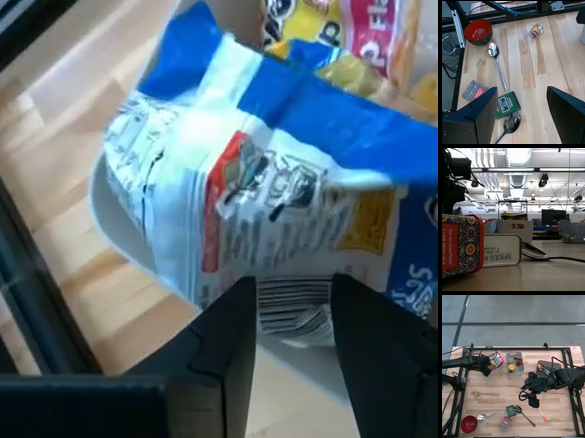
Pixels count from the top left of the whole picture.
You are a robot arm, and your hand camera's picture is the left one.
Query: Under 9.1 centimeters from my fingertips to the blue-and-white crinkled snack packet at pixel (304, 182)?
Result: yes
